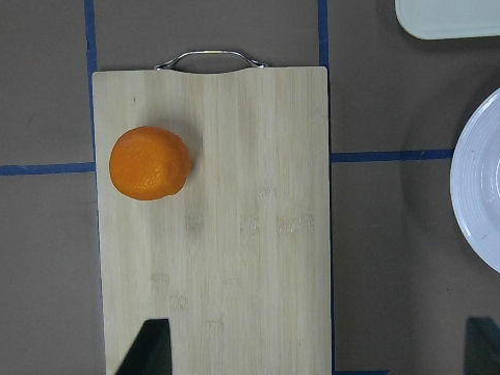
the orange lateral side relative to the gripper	left
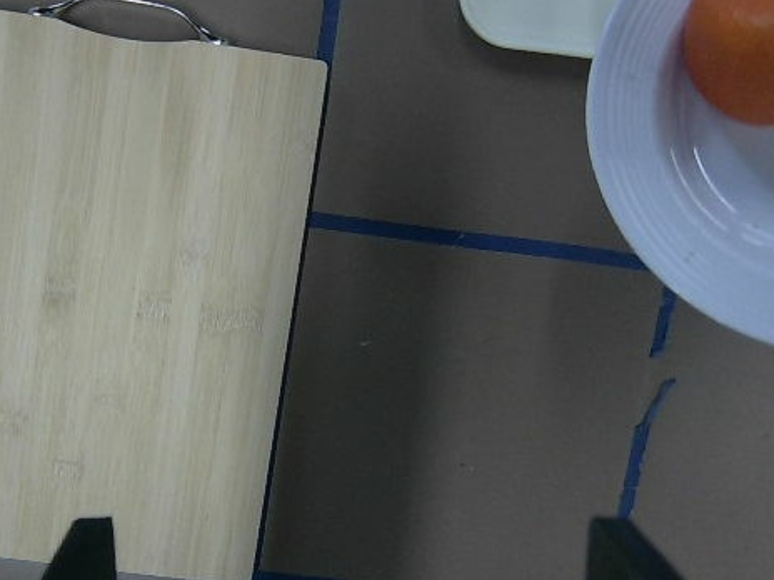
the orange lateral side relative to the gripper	right
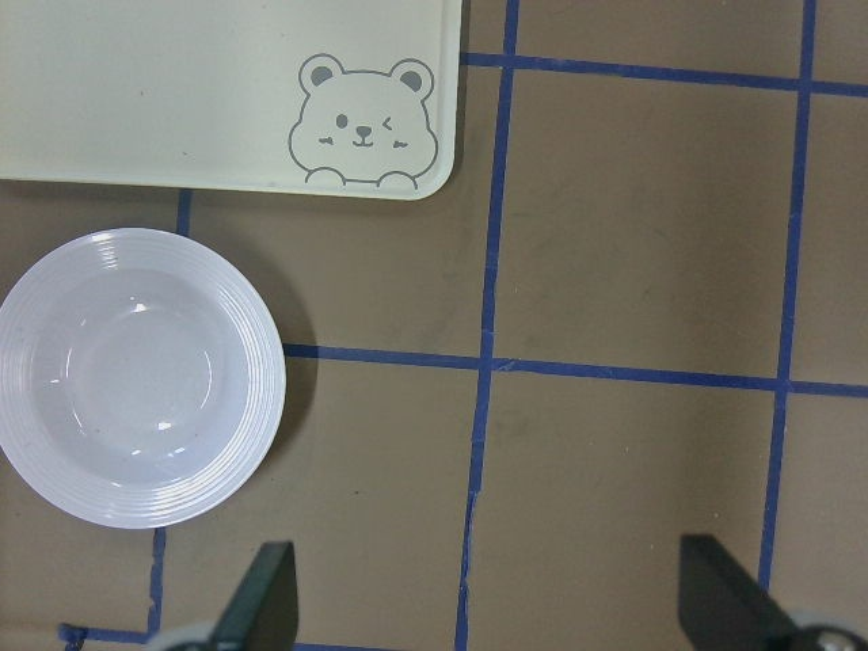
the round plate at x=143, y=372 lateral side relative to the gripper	left
